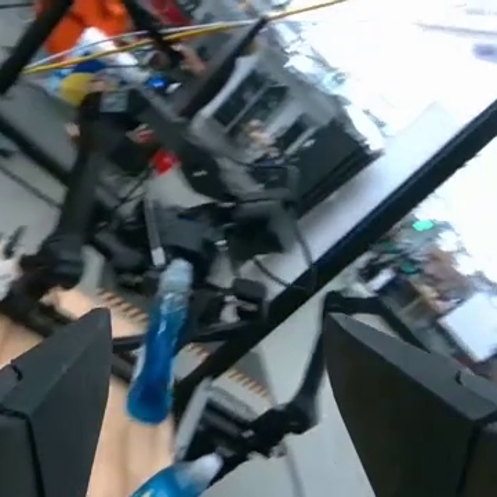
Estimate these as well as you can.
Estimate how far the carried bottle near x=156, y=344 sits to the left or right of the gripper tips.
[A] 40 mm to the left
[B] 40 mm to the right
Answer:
A
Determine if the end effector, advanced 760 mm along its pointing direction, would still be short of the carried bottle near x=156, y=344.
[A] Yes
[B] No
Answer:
B
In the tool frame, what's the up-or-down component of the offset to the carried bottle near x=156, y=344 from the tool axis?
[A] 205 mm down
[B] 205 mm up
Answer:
A
